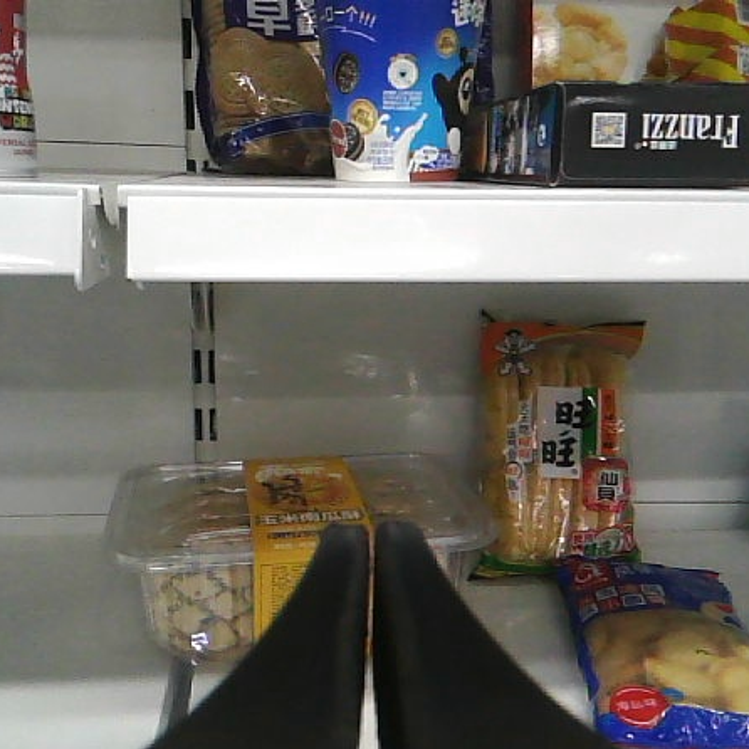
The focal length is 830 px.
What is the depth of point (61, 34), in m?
0.599
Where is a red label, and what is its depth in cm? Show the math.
Pixel: (640, 706)
Opposite edges: (610, 706), (669, 706)
Size in the image = 669 − 610 = 59 px
True size ≈ 2.9 cm
Distance from the camera = focal length × true size ÷ size in the image = 830 × 2.9 ÷ 59 = 40.8 cm
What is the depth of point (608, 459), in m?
0.636
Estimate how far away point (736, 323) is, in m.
0.704
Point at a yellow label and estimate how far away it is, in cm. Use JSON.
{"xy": [296, 496], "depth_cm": 54.4}
